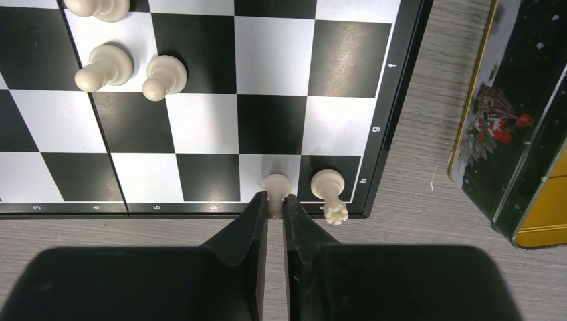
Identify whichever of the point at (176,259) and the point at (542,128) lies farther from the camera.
the point at (542,128)
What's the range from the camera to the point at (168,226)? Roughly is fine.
19 centimeters
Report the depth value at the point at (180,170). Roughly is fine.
15 centimeters
